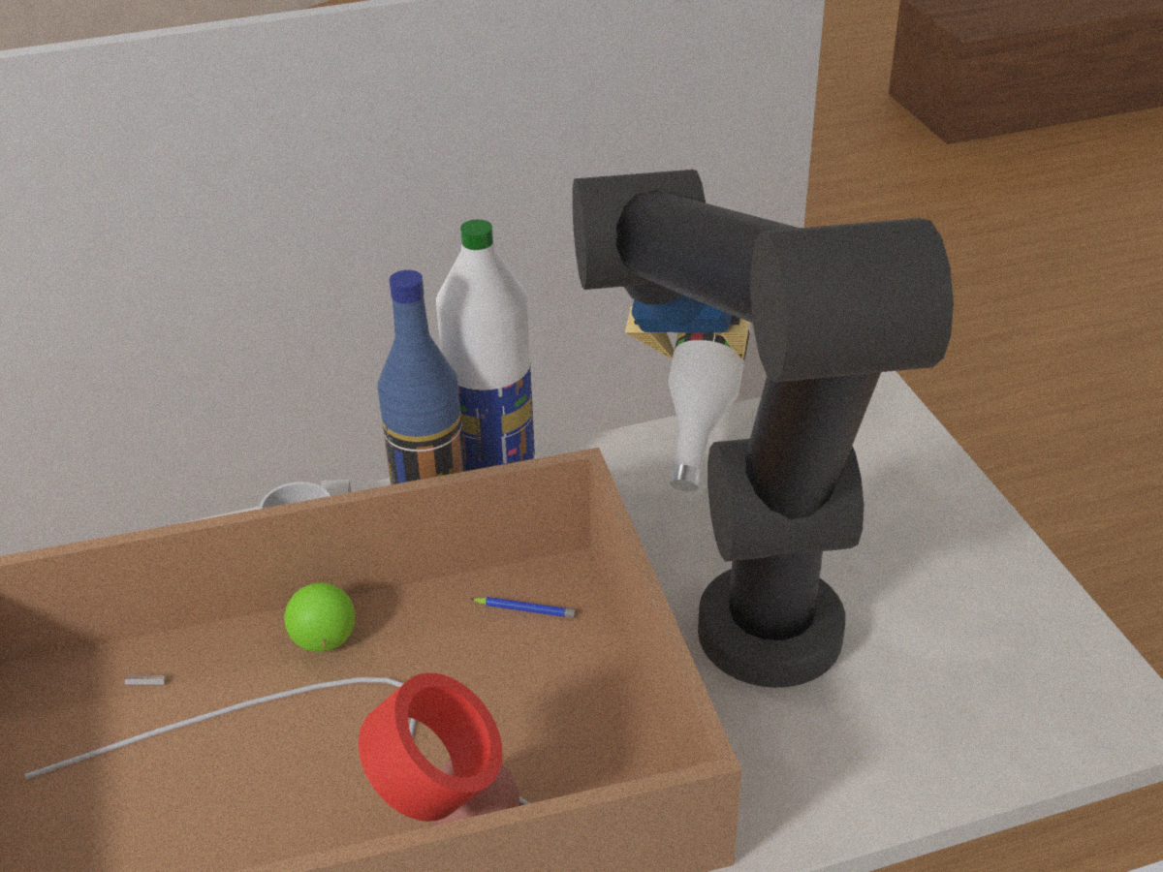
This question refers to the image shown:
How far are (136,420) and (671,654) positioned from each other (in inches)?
33.09

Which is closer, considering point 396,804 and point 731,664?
point 396,804

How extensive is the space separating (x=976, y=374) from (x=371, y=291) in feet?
5.230

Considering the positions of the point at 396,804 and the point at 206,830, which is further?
the point at 206,830

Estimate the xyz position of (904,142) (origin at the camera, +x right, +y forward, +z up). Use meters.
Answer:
(0.849, 3.685, 0.770)

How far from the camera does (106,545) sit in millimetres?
1255

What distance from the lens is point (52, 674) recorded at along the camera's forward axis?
1.292 metres

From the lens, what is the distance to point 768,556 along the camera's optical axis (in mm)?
1203

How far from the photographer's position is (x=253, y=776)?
119.7 centimetres

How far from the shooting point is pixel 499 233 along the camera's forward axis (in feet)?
5.564

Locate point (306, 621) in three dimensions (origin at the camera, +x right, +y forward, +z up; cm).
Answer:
(-24.8, 126.8, -16.8)

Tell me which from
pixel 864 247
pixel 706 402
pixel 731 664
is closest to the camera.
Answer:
pixel 864 247

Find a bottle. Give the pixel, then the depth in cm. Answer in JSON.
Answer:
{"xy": [487, 351], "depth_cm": 134.1}

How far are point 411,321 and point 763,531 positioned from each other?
370mm

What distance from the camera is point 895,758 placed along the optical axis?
1.203 metres

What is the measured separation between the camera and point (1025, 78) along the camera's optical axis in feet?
11.887

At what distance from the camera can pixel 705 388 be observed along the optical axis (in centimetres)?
145.7

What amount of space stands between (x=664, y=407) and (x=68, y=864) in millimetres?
1044
